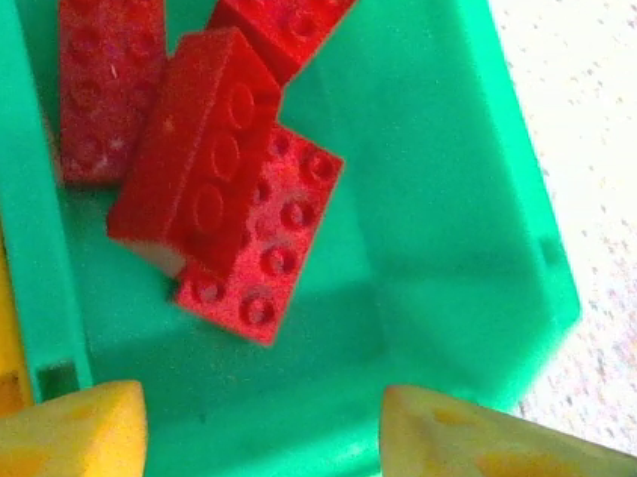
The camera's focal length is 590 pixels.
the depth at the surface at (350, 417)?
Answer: 16.2 cm.
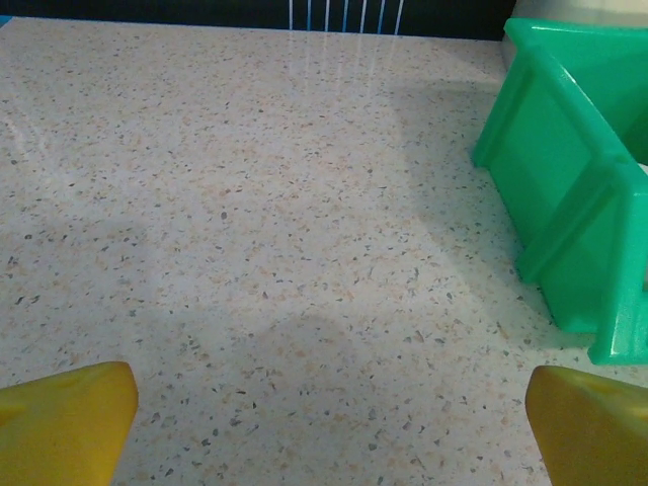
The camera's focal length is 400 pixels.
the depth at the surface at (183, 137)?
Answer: 26.2 cm.
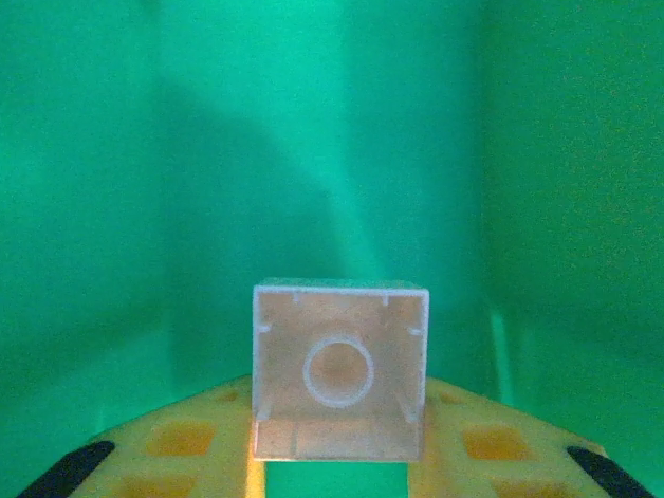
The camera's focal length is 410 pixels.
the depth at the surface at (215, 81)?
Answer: 12.5 cm.
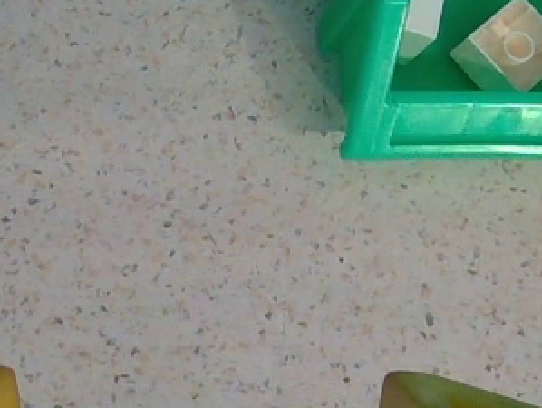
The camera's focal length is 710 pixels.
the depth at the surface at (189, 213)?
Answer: 27.9 cm.
